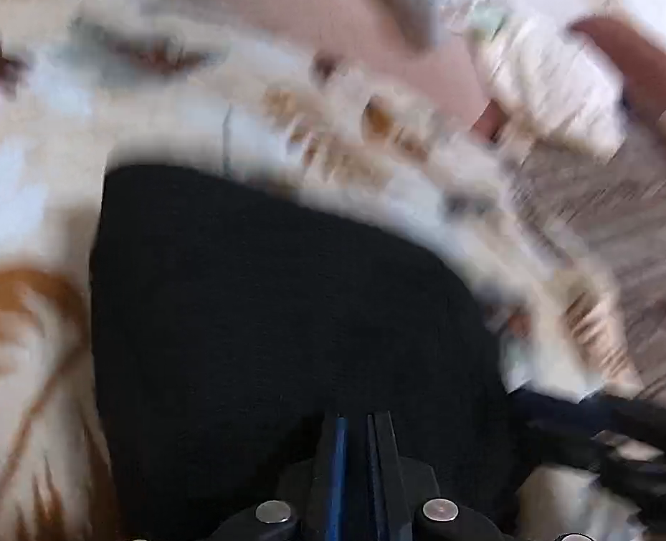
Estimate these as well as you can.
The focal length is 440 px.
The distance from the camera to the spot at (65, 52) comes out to 286 mm.
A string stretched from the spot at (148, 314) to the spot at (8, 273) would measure 94 mm.
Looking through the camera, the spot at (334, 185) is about 292 mm away.
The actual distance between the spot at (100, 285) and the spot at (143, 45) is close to 330 mm.
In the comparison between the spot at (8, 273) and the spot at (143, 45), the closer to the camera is the spot at (8, 273).
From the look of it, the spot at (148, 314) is 126 mm from the camera.
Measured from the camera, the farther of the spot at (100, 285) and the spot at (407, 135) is the spot at (407, 135).
